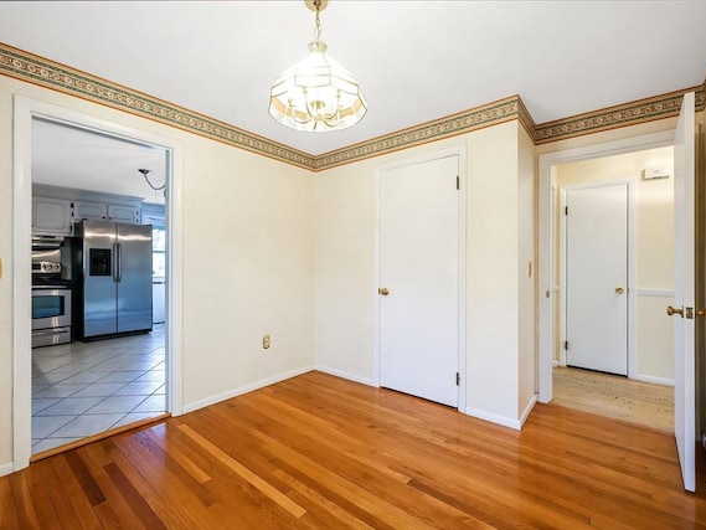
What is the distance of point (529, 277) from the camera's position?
274 centimetres

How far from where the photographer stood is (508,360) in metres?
2.48

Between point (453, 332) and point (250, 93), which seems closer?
point (250, 93)

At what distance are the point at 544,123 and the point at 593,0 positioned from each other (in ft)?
4.78

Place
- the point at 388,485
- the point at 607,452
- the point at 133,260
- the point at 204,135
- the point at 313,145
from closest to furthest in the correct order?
1. the point at 388,485
2. the point at 607,452
3. the point at 204,135
4. the point at 313,145
5. the point at 133,260

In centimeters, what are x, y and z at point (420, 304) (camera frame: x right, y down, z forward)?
(59, 36, 297)

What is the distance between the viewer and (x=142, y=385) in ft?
10.4

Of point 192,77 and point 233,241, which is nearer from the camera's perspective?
point 192,77

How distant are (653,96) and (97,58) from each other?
371 cm

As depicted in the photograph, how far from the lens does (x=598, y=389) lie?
3.31 metres

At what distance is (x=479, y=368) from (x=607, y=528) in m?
1.14

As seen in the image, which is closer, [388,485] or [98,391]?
[388,485]

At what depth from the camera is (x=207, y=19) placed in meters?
1.60

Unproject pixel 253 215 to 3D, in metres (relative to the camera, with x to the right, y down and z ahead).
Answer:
(-0.96, -0.47, 3.09)

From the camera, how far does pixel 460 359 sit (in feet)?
8.89

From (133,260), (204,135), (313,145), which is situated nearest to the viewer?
(204,135)

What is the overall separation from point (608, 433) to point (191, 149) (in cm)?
380

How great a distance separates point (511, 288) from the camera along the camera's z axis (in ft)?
8.09

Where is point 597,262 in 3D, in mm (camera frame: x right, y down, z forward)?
(2715, -27, 3811)

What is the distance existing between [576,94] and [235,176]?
273 centimetres

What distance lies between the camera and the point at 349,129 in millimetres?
2965

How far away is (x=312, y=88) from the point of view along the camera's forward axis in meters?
1.46

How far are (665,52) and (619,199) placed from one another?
6.87 feet
